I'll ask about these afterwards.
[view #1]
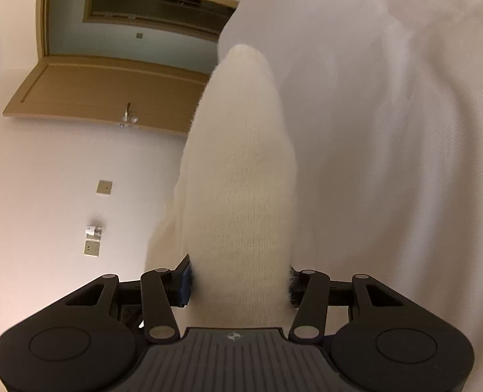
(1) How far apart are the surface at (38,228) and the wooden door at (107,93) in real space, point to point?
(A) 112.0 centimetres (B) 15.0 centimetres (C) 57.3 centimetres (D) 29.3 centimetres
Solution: A
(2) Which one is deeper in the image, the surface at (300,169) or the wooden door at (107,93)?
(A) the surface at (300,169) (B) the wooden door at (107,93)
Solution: B
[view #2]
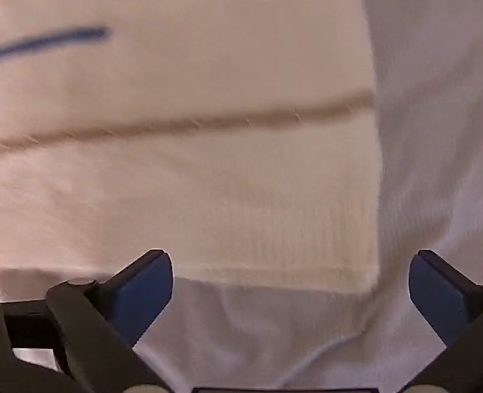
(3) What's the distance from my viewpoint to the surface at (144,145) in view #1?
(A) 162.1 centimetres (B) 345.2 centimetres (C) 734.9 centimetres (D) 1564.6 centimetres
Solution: A
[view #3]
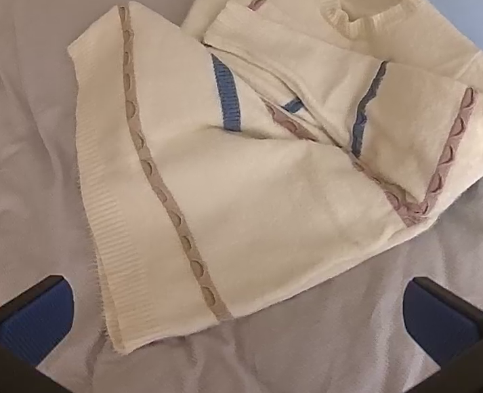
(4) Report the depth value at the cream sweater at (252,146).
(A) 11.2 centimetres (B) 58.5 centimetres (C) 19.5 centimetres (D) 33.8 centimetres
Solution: B
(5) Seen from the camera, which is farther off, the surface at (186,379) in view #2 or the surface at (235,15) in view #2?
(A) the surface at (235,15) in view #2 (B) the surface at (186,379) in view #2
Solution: A
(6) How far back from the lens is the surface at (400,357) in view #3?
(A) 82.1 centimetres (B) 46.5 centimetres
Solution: B
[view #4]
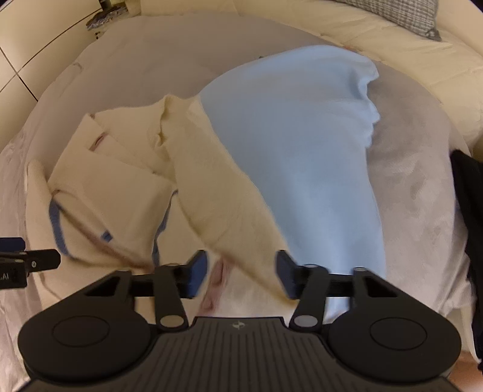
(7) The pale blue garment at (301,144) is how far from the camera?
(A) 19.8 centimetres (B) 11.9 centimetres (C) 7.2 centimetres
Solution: A
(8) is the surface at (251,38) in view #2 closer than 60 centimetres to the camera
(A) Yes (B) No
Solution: A
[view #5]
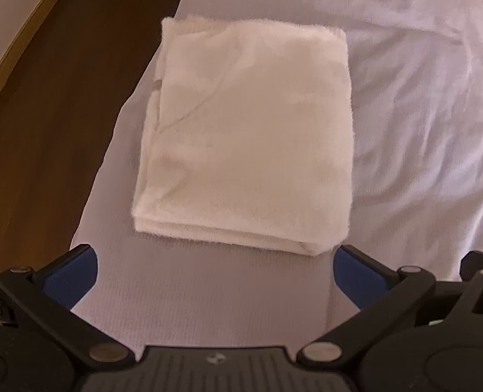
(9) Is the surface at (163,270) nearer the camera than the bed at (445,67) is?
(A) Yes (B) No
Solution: A
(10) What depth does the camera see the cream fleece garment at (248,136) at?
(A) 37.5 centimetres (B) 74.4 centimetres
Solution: A
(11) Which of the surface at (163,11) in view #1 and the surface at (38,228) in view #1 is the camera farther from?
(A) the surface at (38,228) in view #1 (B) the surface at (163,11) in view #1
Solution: B
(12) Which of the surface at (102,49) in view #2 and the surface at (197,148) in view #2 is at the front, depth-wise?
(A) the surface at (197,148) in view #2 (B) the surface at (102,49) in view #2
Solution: A
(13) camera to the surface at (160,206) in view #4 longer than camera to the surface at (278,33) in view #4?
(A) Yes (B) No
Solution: B
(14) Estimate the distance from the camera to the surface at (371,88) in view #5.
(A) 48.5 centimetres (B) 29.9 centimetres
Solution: A
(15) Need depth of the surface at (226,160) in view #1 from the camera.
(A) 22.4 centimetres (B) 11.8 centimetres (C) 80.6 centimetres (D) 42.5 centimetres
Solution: B
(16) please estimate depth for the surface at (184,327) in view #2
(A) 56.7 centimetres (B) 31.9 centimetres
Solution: B
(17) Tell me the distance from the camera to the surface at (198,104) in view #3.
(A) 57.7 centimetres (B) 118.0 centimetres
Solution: A
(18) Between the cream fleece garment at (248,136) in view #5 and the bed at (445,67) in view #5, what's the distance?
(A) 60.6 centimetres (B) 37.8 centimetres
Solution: B
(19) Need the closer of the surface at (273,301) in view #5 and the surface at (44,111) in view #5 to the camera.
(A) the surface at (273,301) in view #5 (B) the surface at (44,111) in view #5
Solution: A
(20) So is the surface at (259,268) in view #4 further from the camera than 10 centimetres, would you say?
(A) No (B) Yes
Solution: B
